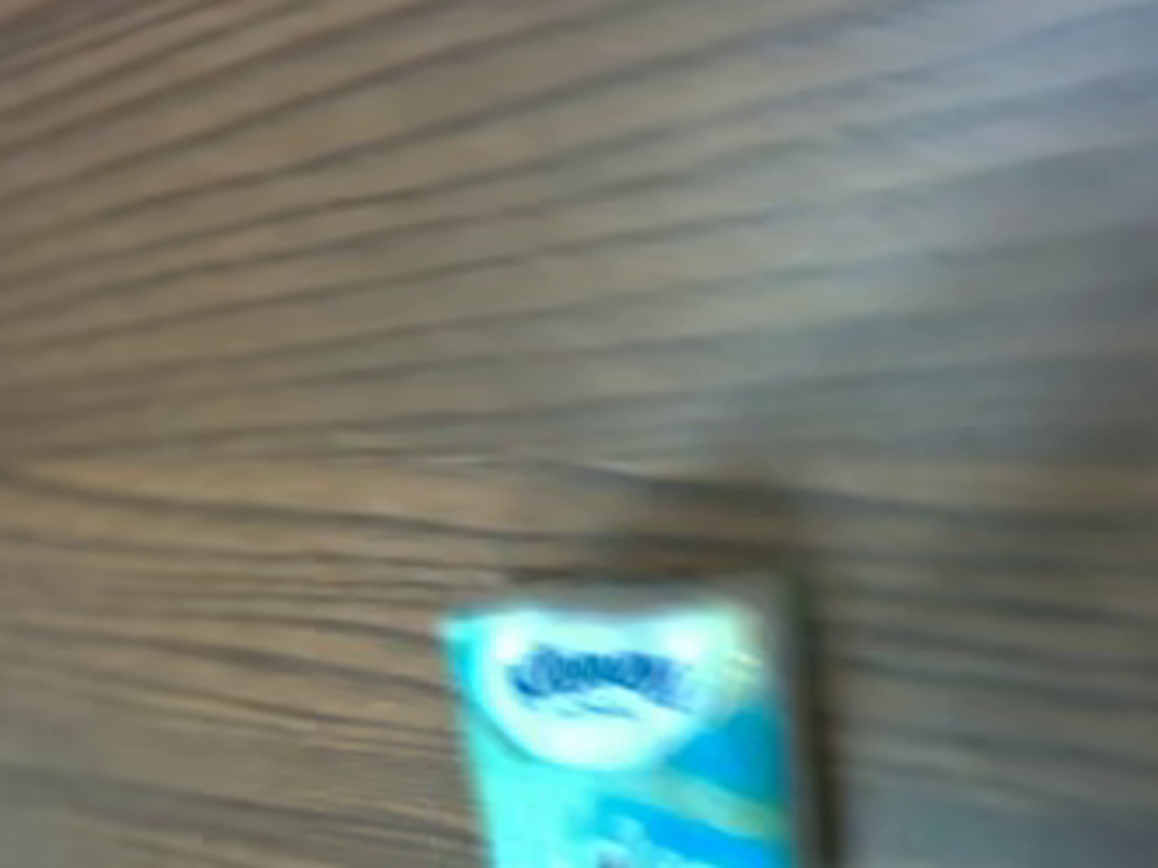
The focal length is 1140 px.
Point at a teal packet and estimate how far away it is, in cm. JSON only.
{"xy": [620, 684], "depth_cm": 16.7}
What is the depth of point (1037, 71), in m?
0.152
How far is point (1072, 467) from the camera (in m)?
0.163
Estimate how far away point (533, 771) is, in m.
0.176
